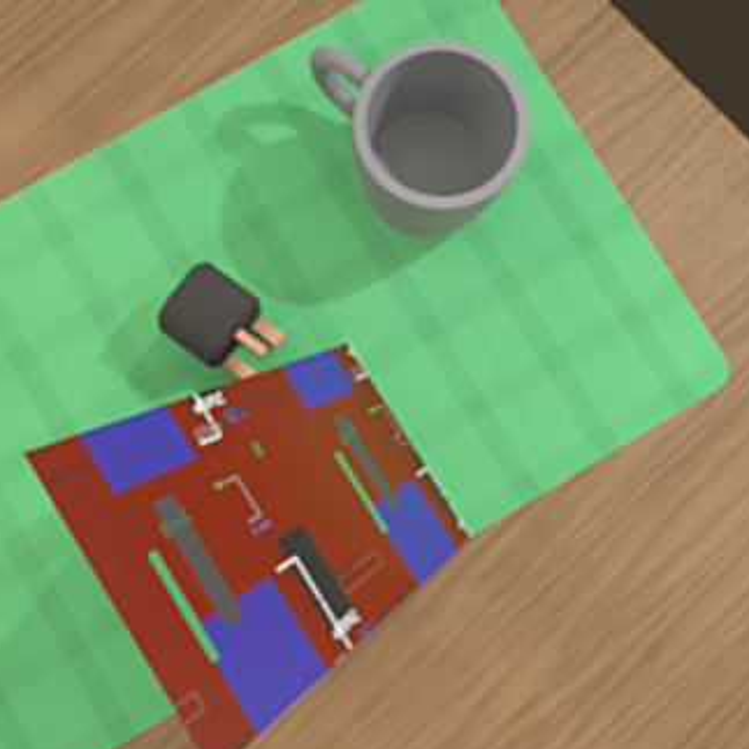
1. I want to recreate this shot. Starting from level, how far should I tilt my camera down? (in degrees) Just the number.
81
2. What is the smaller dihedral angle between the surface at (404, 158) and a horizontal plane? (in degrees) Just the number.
0
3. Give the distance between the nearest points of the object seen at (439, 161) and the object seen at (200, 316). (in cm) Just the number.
6.7
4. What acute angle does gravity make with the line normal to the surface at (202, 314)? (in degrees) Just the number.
2
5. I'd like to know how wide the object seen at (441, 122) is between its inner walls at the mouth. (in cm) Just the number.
6.5
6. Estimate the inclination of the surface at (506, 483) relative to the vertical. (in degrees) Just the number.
90
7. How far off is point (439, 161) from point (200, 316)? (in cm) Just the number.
13.9
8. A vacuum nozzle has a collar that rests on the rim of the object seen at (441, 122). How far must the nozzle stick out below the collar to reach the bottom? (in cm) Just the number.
5.2
